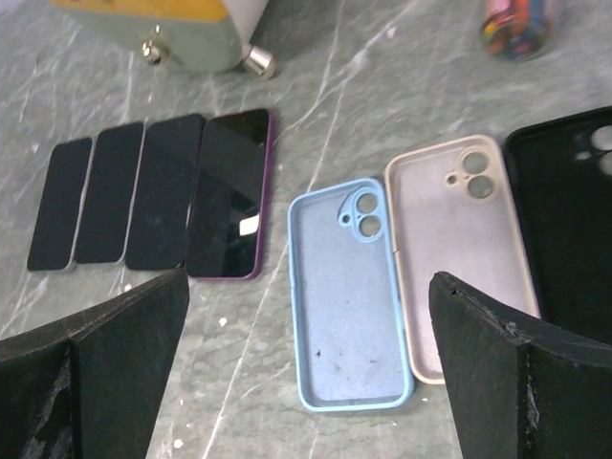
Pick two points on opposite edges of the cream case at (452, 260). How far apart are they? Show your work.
Physical span ≈ 7.9 cm
Opposite edges: (396, 274), (523, 244)
Span in pixels = √((523 - 396)² + (274 - 244)²) = 130 px
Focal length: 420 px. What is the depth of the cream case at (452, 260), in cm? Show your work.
Depth = focal length · physical span / span in pixels = 420 · 7.9 / 130 = 25.5 cm
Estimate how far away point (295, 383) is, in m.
0.286
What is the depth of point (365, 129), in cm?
31.9
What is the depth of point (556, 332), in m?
0.089
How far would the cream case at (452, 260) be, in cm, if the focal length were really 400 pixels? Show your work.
Depth = focal length · physical span / span in pixels = 400 · 7.9 / 130 = 24.3 cm
